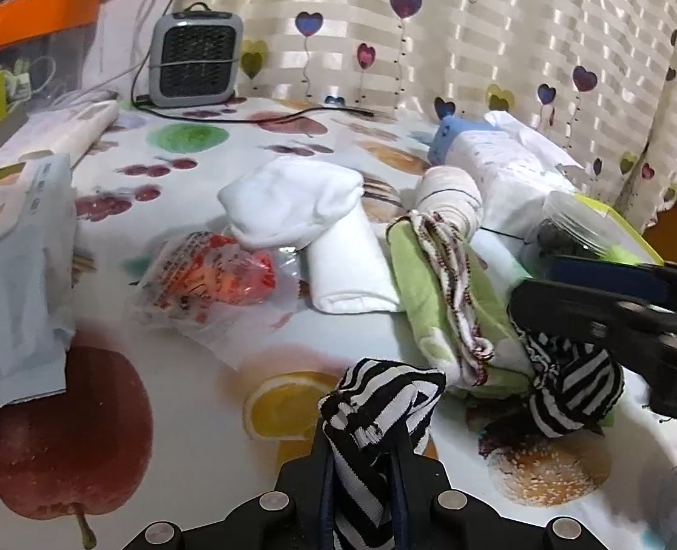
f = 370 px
(1) How far is pixel (509, 211) from me, looking through this camera?
Solution: 28.4 centimeters.
(2) Find out if pixel (548, 284) is farther than 8.5 centimeters from the camera
Answer yes or no.
Solution: Yes.
(3) Distance between the fruit-print tablecloth @ (56, 466) and the green rolled towel @ (432, 295) please
Solution: 17.8 centimeters.
(4) At what distance from the camera does the black-and-white striped sock @ (383, 399) appear?
Solution: 10.1 centimeters.
(5) Range to pixel (333, 50)?
Solution: 56.6 centimeters.
(6) Checking: how far is pixel (357, 59) from pixel (253, 418)?
Solution: 63.7 centimeters.
